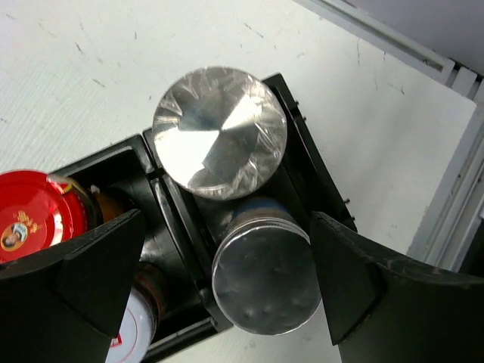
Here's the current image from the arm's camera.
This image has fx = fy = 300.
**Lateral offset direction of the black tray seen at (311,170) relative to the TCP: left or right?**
right

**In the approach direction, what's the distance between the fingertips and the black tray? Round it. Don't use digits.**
eight centimetres

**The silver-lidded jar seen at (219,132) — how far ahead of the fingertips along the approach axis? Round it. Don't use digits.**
three centimetres

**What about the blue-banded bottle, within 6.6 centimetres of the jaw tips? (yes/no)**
yes

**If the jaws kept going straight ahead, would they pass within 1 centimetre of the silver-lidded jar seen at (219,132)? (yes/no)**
no

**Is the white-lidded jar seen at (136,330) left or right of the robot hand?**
left

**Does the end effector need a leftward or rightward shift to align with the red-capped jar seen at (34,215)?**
left

